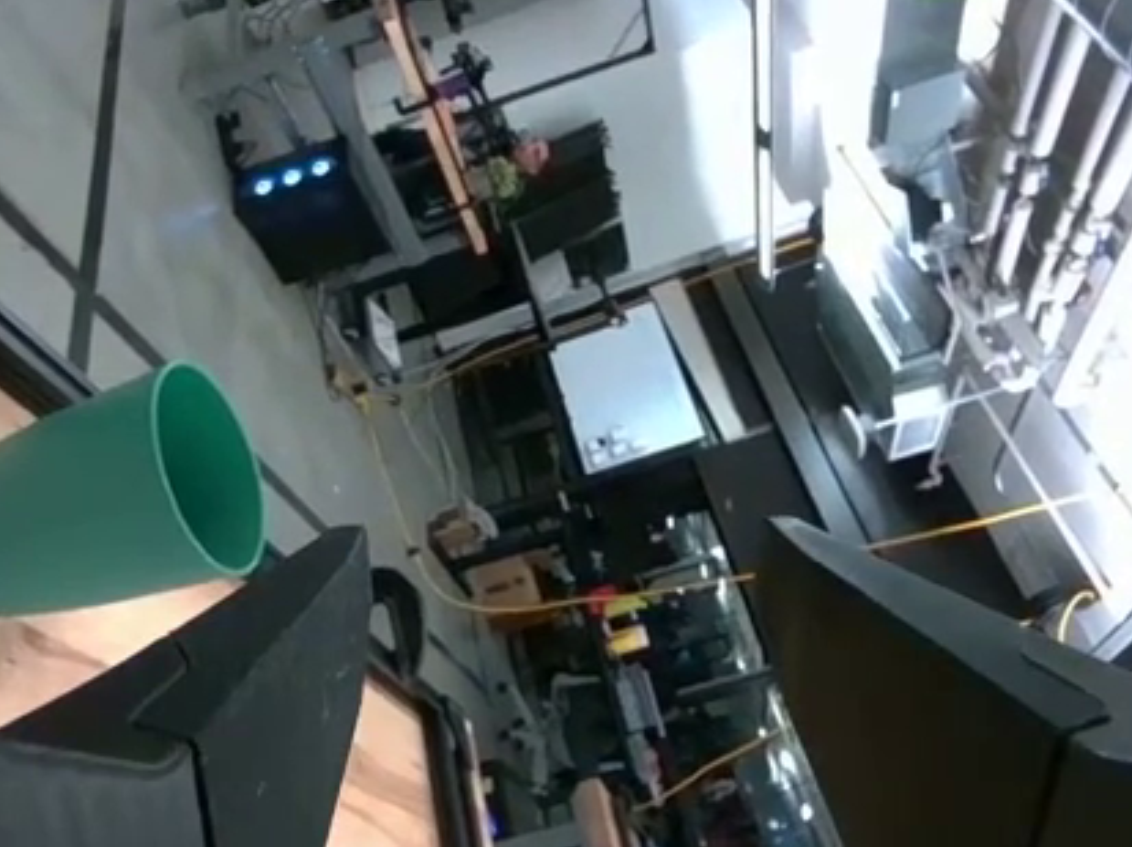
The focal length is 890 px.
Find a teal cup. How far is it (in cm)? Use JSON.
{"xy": [102, 511], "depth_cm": 28.3}
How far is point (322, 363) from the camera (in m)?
3.981
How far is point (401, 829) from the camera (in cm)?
68.4
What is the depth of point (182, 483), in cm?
34.6
